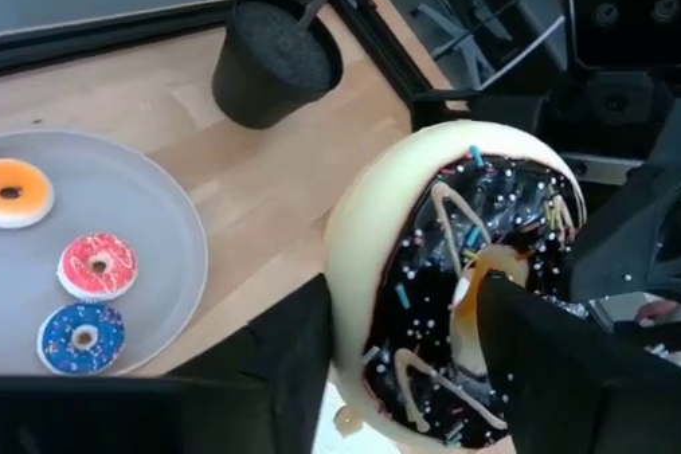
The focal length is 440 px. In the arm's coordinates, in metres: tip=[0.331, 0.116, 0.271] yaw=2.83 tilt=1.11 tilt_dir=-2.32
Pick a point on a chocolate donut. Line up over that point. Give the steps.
Chocolate donut: pixel (462, 280)
Going straight down, the gripper lands at: (104, 425)
Error right in the image ≈ 0.003 m
Error up in the image ≈ -0.001 m
Image right, in the arm's axes = (cos(yaw), sin(yaw)) = (cos(2.83), sin(2.83)) = (-0.952, 0.307)
Image up, in the arm's axes = (-sin(yaw), cos(yaw)) = (-0.307, -0.952)
Move = error right × image right + error up × image up = 0.003 × (-0.952, 0.307) + (-0.001) × (-0.307, -0.952) = (-0.003, 0.002) m
Target = tip + move = (0.331, 0.116) + (-0.003, 0.002) = (0.328, 0.118) m
Length of the move = √((-0.003)² + 0.002²) = 0.004 m
Lined up already (within 0.02 m)? 0.004 < 0.02, so yes
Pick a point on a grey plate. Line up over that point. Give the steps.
Grey plate: pixel (179, 261)
Going straight down, the gripper lands at: (104, 425)
Error right in the image ≈ 0.017 m
Error up in the image ≈ 0.123 m
Image right, in the arm's axes = (cos(yaw), sin(yaw)) = (cos(2.83), sin(2.83)) = (-0.952, 0.307)
Image up, in the arm's axes = (-sin(yaw), cos(yaw)) = (-0.307, -0.952)
Move = error right × image right + error up × image up = 0.017 × (-0.952, 0.307) + 0.123 × (-0.307, -0.952) = (-0.054, -0.112) m
Target = tip + move = (0.331, 0.116) + (-0.054, -0.112) = (0.277, 0.004) m
Length of the move = √((-0.054)² + (-0.112)²) = 0.124 m
Lined up already (within 0.02 m)? 0.124 ≥ 0.02, so no
